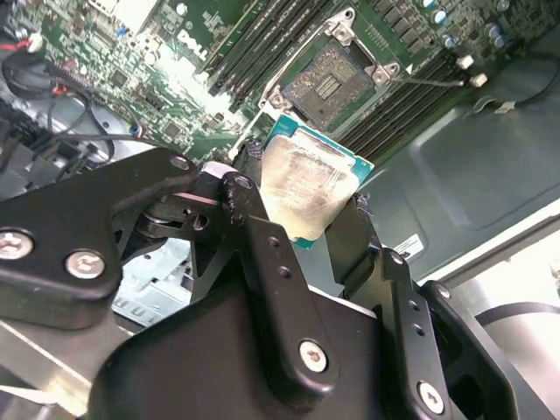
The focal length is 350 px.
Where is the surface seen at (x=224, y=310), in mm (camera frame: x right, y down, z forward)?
(-11, 21, 70)

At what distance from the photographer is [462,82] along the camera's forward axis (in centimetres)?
27.9

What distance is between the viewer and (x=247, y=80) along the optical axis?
28.3 centimetres

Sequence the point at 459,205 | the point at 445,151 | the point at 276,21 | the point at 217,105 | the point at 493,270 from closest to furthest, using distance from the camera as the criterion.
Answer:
the point at 459,205, the point at 276,21, the point at 445,151, the point at 217,105, the point at 493,270

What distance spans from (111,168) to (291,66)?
22.3 cm

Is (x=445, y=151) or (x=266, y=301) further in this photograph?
(x=445, y=151)

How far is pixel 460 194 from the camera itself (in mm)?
238

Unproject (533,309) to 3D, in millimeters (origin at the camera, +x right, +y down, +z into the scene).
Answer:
(242, 96, 325)

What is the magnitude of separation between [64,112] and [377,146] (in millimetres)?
282

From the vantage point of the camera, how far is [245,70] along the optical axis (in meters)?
0.278

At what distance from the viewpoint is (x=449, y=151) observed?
274mm

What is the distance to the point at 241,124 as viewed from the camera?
308 millimetres

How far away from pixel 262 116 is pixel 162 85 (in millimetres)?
87

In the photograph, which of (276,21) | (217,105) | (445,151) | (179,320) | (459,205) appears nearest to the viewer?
(179,320)

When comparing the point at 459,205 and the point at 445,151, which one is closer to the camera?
the point at 459,205

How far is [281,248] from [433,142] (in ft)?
0.843

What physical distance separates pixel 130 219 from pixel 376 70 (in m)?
0.247

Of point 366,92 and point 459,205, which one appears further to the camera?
point 366,92

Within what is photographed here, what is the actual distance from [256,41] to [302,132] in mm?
165

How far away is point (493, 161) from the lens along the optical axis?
0.771 ft

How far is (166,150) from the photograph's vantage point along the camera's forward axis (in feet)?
0.349

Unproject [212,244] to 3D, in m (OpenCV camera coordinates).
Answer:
(-0.021, 0.011, 0.111)

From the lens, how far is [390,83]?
28.2 centimetres
